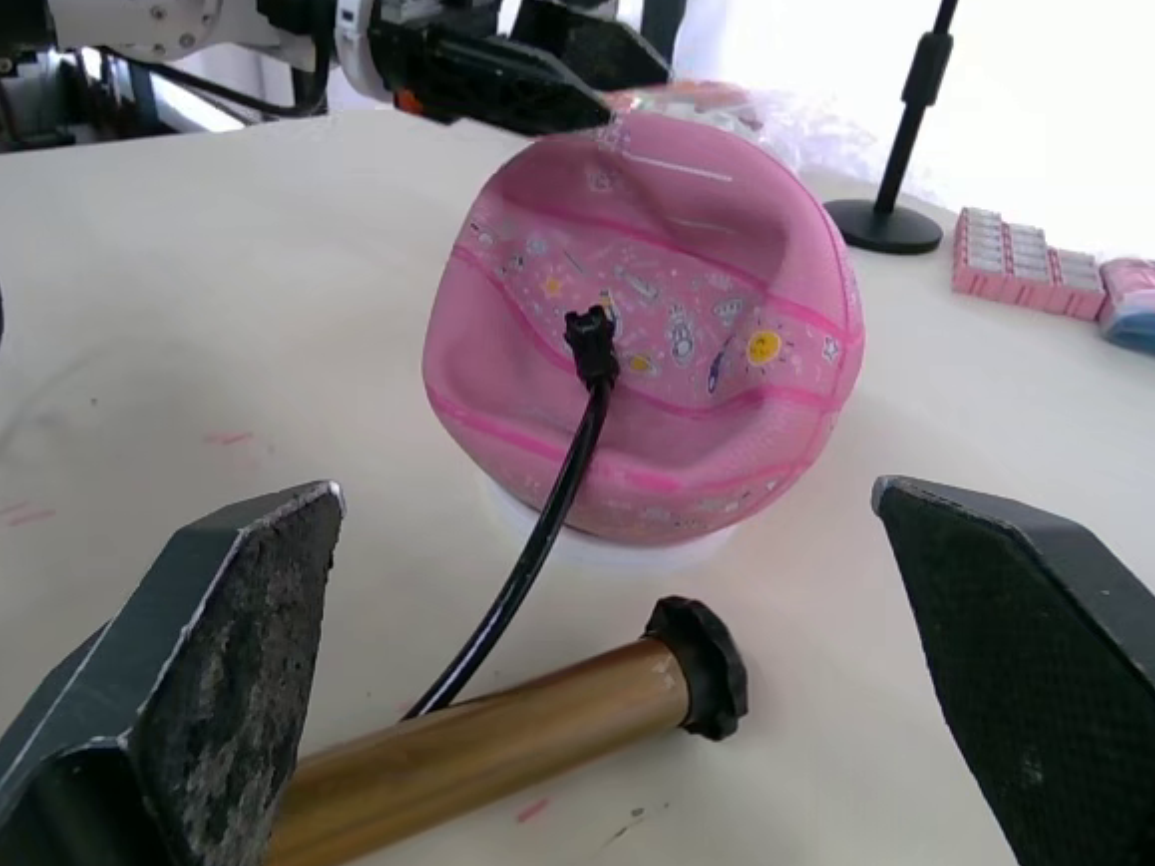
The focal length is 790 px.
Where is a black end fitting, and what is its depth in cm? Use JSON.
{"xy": [691, 631], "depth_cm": 24.6}
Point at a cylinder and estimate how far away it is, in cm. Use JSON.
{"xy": [372, 791], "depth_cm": 19.8}
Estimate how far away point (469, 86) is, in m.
0.288
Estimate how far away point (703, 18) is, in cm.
96.2
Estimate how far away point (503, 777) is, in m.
0.213
